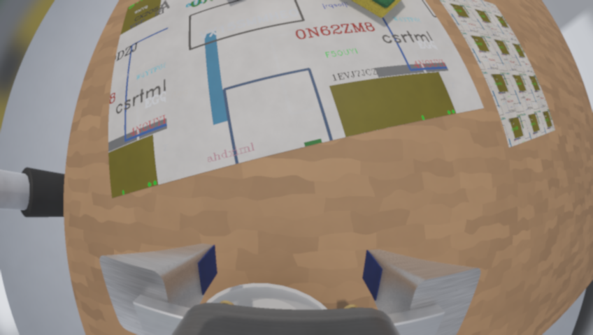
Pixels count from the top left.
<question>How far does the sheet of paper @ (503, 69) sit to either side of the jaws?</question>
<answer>Right: 345mm</answer>
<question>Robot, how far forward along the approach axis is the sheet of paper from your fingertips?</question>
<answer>About 132mm</answer>
